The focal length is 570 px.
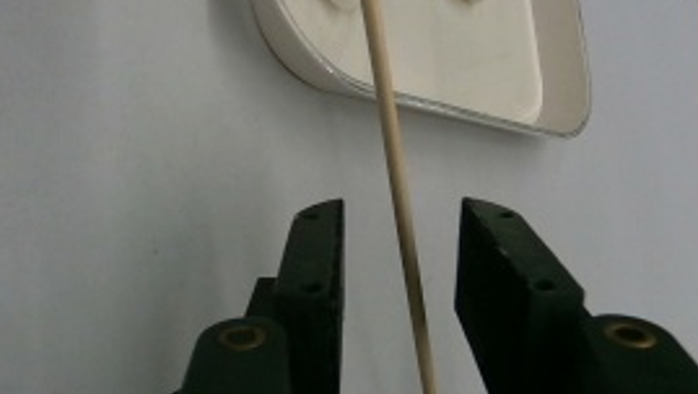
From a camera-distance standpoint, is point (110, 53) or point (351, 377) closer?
point (110, 53)

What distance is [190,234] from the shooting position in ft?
0.40

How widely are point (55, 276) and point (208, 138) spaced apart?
0.04 meters

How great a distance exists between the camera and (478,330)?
90 mm

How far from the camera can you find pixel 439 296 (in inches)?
6.72

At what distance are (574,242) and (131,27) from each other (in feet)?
0.60

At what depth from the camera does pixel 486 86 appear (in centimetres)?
20.3

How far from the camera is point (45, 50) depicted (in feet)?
0.36

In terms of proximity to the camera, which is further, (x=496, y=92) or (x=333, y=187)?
(x=496, y=92)

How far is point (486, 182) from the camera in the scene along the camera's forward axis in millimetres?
197

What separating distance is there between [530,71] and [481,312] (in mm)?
163

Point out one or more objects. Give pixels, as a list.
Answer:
- skewer (395,172)

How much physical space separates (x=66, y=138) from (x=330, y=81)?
0.06 m

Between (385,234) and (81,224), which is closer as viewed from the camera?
(81,224)

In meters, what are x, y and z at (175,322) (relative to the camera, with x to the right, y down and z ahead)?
(-0.036, 0.026, 0.117)

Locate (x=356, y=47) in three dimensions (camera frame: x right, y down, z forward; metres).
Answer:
(0.002, -0.043, 0.164)

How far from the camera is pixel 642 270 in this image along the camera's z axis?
0.27m

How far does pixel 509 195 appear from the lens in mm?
205
